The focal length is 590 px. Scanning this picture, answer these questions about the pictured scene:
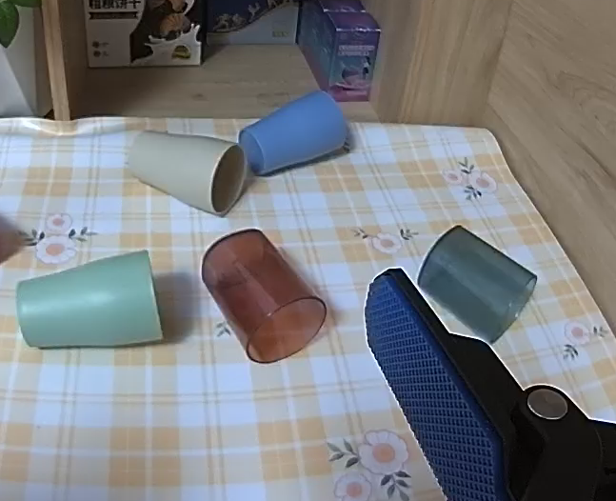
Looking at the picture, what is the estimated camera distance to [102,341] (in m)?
0.418

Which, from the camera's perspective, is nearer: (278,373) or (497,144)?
(278,373)

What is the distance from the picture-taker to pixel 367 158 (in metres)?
0.678

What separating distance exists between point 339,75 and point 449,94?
0.157m

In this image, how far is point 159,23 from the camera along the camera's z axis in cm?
76.7

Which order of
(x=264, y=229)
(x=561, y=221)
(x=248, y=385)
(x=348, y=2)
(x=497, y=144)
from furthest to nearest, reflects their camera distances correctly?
1. (x=348, y=2)
2. (x=497, y=144)
3. (x=561, y=221)
4. (x=264, y=229)
5. (x=248, y=385)

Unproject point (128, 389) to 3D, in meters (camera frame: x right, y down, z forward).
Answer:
(-0.128, 0.107, 0.420)

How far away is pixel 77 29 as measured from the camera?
663 millimetres

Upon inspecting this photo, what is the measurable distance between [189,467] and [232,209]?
0.276 metres

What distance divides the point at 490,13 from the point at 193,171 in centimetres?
41.0

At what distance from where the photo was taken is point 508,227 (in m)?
0.626

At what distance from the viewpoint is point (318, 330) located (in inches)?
18.27

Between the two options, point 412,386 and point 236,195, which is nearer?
point 412,386

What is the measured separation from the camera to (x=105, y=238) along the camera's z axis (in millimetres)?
526

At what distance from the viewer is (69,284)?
405 millimetres

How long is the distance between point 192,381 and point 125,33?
55.0 centimetres

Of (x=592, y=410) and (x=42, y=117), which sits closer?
(x=592, y=410)

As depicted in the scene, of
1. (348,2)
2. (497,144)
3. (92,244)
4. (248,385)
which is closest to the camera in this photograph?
(248,385)

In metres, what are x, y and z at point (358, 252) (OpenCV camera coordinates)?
(0.048, 0.003, 0.565)

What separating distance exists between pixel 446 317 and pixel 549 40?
0.325 metres

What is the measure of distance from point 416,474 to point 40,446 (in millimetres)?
266

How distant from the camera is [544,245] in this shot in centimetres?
61.1

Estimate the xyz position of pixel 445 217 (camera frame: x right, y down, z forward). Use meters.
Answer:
(0.148, -0.030, 0.624)
